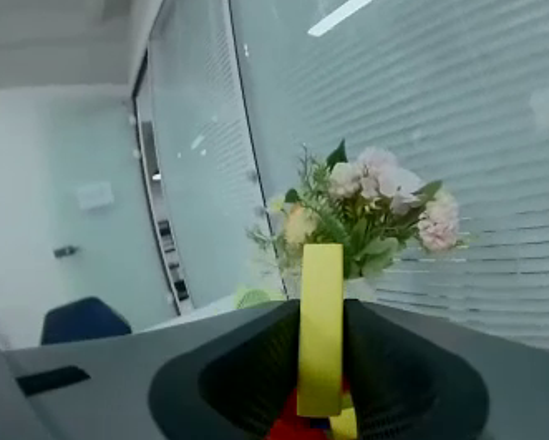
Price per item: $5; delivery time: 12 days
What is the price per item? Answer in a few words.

$5

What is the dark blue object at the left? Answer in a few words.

The back of a chair

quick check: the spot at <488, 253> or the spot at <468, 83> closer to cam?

Checking the spot at <488, 253> against the spot at <468, 83>, the one with less depth is the spot at <468, 83>.

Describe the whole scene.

A black gripper points over a grey surface, with a long yellow block upright in the middle and something red below it. Behind it is a bunch of pink, white and peach flowers with green leaves. Glass panels with blinds run along the right, and a dark blue chair stands near a pale wall on the left.

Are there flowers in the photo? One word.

Yes

